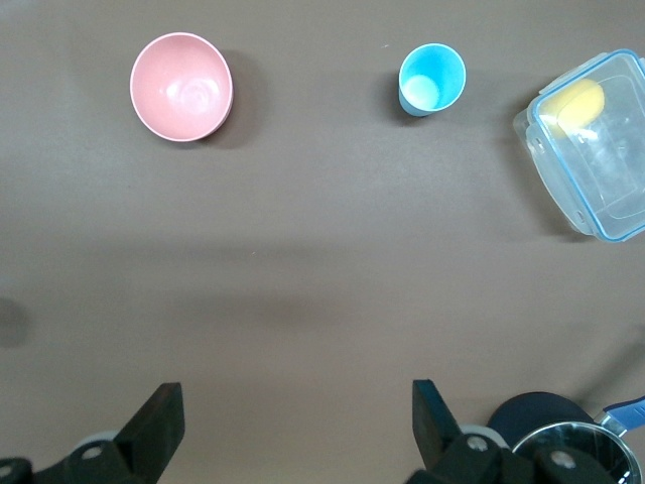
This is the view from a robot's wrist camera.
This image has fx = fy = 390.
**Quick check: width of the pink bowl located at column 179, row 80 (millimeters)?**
About 130 mm

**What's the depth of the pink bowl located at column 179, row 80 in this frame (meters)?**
About 0.532 m

